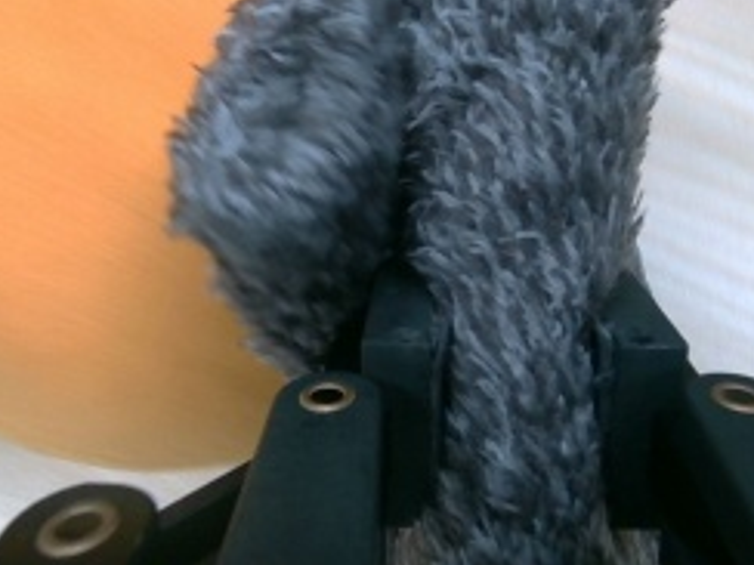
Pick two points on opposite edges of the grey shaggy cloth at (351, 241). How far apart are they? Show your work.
True size ≈ 5.7 cm
Endpoints: (200, 238), (632, 247)
Apparent size = √((632 − 200)² + (247 − 238)²) = 432 px
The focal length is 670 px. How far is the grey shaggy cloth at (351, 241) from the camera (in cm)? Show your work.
Distance = focal length × true size / apparent size = 670 × 5.7 / 432 = 8.8 cm
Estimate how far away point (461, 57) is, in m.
0.083
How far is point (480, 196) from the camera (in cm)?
8.2
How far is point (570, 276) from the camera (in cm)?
8.1
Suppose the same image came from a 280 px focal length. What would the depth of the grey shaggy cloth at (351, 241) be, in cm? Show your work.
Distance = focal length × true size / apparent size = 280 × 5.7 / 432 = 3.7 cm
